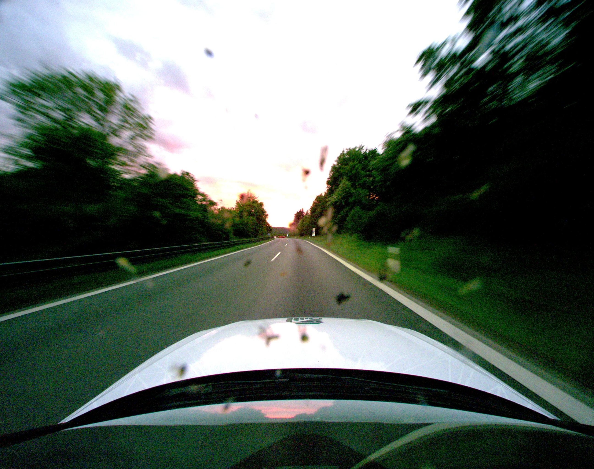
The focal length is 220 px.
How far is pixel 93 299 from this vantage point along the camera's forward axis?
556 centimetres

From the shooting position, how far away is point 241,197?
75.3 metres

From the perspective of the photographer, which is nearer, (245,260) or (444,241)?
(444,241)

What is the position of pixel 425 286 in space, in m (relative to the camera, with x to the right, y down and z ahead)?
(3.08, 1.30, 5.52)

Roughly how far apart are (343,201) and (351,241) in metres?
18.2

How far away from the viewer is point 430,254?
899 centimetres

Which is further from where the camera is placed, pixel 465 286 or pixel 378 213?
pixel 378 213

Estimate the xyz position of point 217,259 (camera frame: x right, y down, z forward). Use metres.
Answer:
(-5.36, 1.66, 14.31)

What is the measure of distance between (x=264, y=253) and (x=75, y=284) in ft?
40.4

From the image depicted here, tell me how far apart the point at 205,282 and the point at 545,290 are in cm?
818

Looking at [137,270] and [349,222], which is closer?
[137,270]

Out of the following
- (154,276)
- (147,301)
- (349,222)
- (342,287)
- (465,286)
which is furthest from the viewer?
(349,222)

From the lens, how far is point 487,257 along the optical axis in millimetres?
5836

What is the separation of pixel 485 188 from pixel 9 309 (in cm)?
1340

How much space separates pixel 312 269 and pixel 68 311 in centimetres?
723

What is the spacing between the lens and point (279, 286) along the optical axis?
21.3 feet

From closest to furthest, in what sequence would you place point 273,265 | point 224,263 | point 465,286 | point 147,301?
point 465,286
point 147,301
point 273,265
point 224,263

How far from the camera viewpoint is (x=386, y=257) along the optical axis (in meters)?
9.79

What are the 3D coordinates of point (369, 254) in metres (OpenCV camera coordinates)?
(3.44, 1.04, 11.22)

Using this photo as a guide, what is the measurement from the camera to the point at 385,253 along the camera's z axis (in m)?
10.7

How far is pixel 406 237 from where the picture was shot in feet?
45.1

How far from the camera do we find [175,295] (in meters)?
5.67

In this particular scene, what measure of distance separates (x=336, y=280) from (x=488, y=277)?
3.81 m
